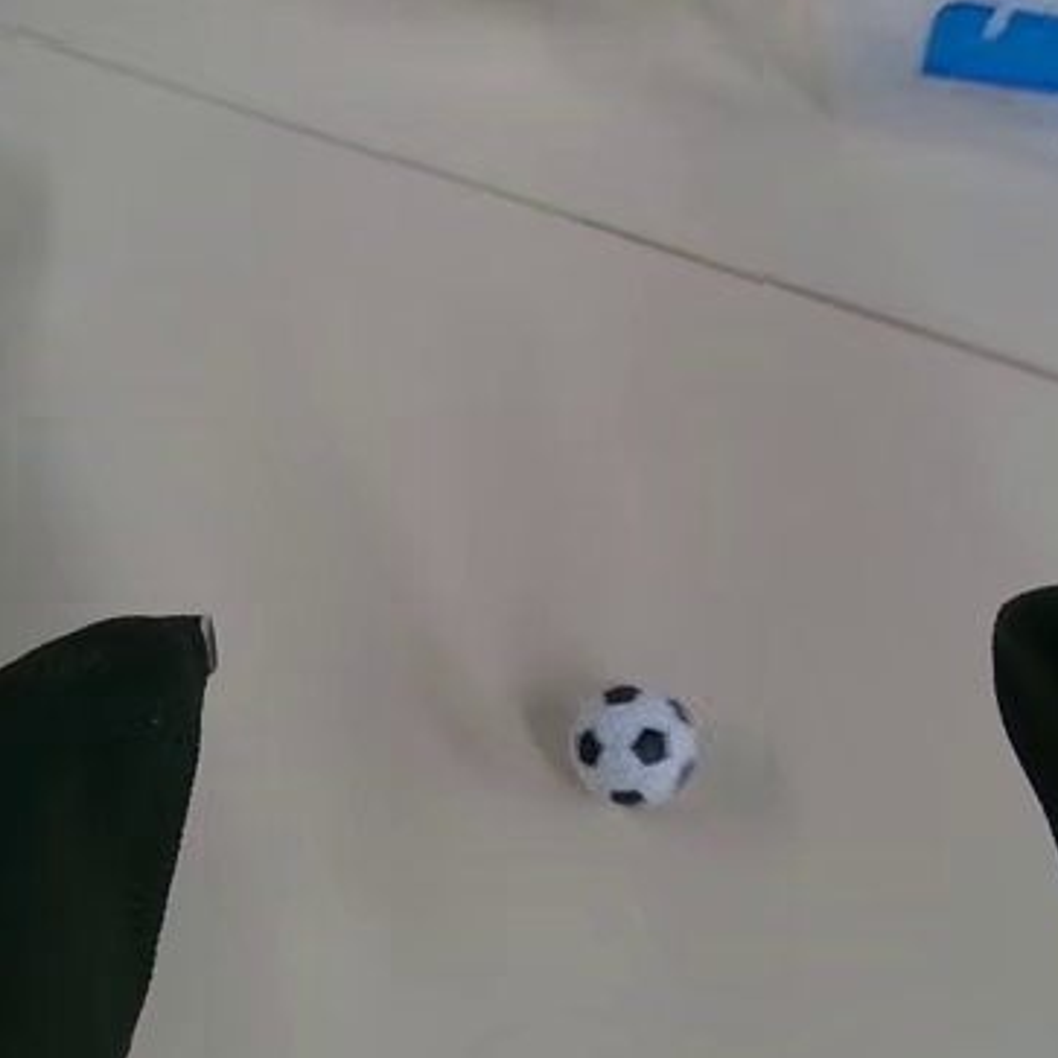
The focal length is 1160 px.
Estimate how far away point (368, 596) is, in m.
0.234
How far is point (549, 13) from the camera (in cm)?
40.9
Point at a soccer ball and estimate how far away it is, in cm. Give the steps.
Pixel: (631, 738)
Endpoints: (572, 746), (695, 746)
Span in the image = 695 - 572 = 123 px
Real span ≈ 2.2 cm
Distance = focal length × real span / span in the image = 1160 × 2.2 / 123 = 20.7 cm
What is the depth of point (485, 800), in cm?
20.4
